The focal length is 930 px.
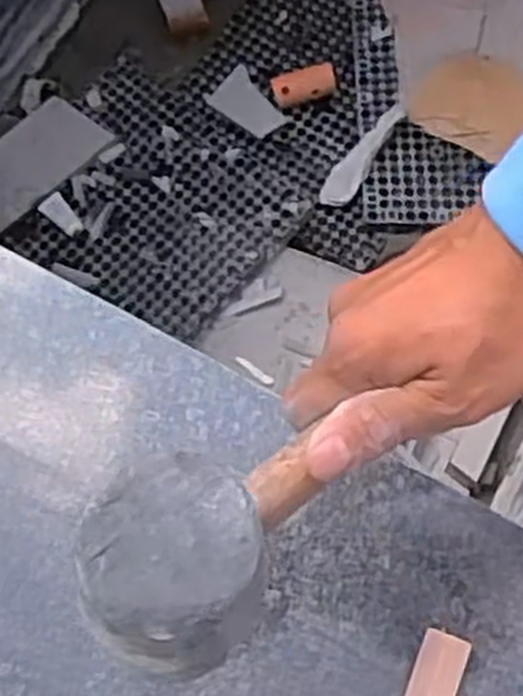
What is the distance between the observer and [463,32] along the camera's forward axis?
5.536ft

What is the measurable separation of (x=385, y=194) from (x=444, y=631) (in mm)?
1297

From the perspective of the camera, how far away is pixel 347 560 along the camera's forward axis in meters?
0.449

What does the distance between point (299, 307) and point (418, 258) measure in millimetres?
1254

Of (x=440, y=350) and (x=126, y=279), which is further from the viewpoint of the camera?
(x=126, y=279)

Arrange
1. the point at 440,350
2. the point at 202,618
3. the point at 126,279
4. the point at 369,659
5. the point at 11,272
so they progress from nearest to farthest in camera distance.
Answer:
1. the point at 202,618
2. the point at 440,350
3. the point at 369,659
4. the point at 11,272
5. the point at 126,279

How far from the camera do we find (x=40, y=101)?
71.23 inches

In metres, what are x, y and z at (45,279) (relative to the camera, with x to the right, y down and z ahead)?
(-0.113, -0.036, 0.503)

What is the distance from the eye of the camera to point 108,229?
1679mm

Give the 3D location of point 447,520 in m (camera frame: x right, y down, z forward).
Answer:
(0.091, 0.085, 0.450)

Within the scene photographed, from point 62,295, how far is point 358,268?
1.179 meters

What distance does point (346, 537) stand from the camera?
1.481ft

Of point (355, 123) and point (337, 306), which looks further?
point (355, 123)

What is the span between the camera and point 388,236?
1633mm

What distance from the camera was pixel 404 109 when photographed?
1.693 m

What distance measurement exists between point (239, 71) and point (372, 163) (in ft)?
1.052

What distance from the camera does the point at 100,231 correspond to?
167.9 centimetres

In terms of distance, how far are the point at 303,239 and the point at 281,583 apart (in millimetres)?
1220

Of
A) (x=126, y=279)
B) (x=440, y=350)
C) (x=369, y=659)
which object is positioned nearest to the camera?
(x=440, y=350)

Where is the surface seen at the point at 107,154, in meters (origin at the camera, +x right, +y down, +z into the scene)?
(-0.280, -0.354, 1.735)

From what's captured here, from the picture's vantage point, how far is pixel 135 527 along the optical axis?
0.287 meters

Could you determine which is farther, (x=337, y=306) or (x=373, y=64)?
(x=373, y=64)

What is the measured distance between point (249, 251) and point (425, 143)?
0.381m
